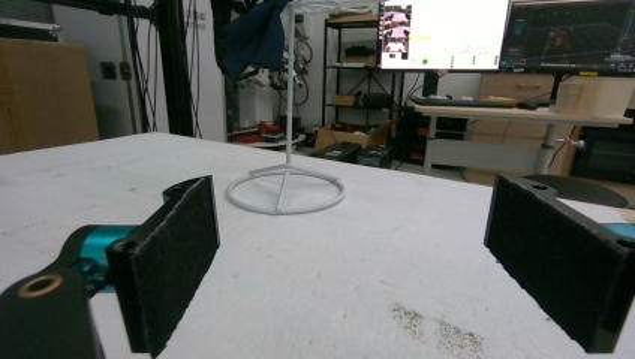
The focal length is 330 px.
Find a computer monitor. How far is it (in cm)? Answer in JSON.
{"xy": [438, 33], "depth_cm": 158.7}
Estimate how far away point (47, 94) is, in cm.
169.3
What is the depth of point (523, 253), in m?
0.09
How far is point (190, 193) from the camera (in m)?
0.08
